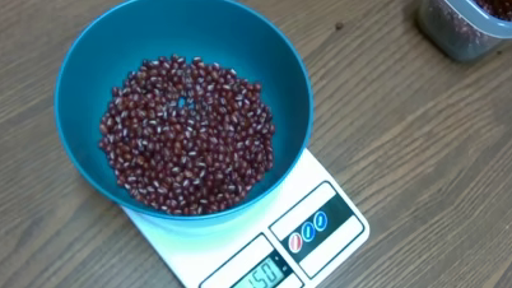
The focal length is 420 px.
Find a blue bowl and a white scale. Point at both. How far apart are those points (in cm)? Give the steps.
Blue bowl: pixel (190, 24), depth ≈ 31.2 cm
White scale: pixel (248, 260), depth ≈ 32.8 cm
Difference across the image ≈ 18.5 cm
Depth difference = 32.8 - 31.2 = 1.6 cm
Total distance = √(difference across the image² + depth difference²) = √(18.5² + 1.6²) = 18.6 cm
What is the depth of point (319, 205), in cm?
35.0
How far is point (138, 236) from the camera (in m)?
0.342
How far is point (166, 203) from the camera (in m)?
0.296
